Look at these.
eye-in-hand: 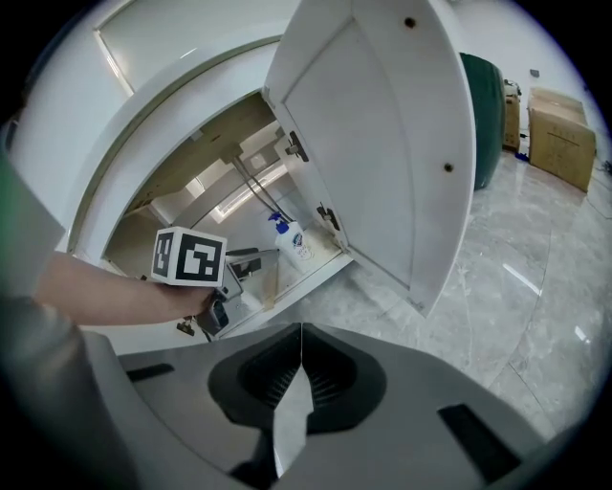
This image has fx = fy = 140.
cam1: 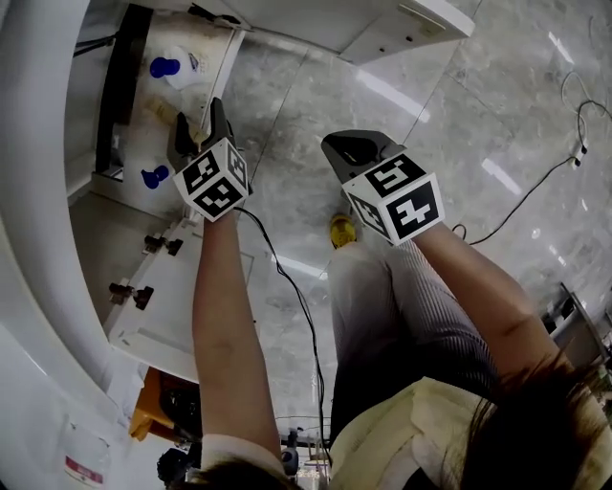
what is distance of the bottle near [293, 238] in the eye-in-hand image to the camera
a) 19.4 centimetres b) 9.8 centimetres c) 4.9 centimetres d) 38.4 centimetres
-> d
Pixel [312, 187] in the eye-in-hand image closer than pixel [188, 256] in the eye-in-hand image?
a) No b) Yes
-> a
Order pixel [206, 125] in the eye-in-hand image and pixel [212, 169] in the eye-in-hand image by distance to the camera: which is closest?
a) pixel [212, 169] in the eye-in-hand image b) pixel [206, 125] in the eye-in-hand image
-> b
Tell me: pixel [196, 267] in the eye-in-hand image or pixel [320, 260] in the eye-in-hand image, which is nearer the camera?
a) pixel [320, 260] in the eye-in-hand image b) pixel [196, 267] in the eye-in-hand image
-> b
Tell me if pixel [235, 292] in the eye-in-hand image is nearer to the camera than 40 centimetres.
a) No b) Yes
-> b
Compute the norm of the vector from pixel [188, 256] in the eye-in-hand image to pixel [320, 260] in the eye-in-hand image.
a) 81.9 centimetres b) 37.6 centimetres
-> b
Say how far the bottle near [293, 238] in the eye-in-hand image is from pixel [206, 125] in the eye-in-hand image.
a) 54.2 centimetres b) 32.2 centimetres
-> b
